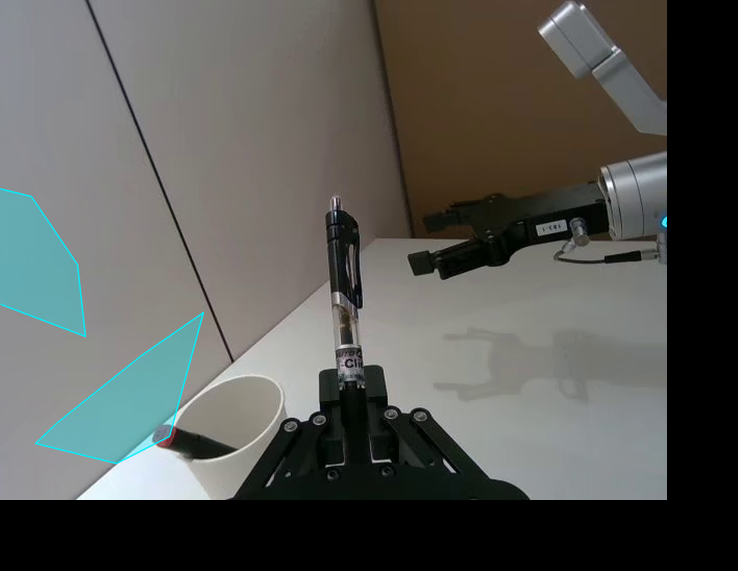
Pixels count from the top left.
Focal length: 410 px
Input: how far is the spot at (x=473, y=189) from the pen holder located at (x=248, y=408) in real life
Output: around 58.6cm
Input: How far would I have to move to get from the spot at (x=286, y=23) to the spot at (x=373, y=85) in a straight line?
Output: around 23.5cm
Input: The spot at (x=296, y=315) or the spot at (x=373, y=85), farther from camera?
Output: the spot at (x=373, y=85)
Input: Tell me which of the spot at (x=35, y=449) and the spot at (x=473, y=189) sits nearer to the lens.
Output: the spot at (x=35, y=449)
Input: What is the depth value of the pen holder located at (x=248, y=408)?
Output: around 33.2cm
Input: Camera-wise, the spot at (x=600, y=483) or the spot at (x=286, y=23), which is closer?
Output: the spot at (x=600, y=483)
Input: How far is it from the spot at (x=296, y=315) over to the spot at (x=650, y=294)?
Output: around 44.2cm
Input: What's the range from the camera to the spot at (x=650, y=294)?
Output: around 46.1cm
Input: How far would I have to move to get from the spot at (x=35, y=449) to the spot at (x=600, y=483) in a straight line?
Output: around 45.9cm
